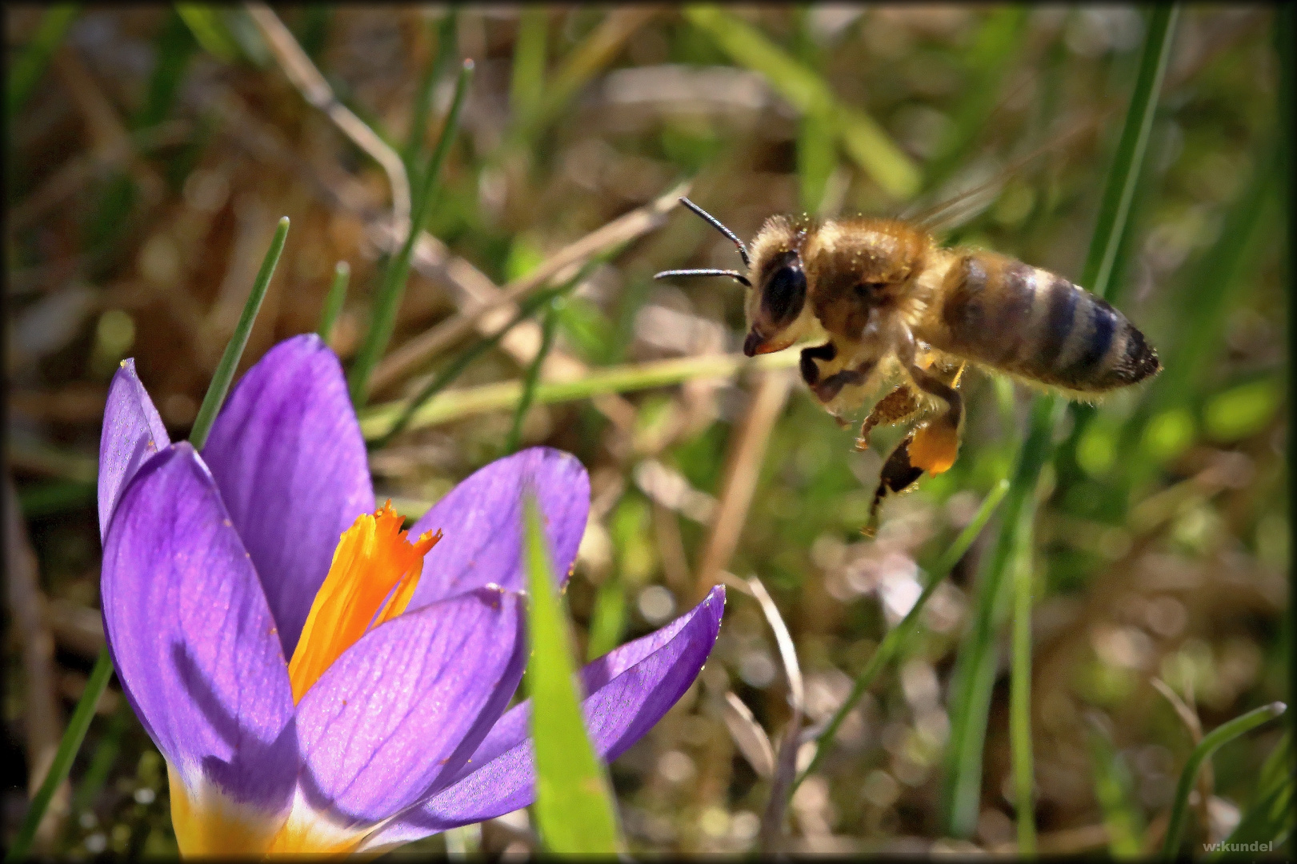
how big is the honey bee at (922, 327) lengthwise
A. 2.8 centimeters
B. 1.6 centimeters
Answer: B
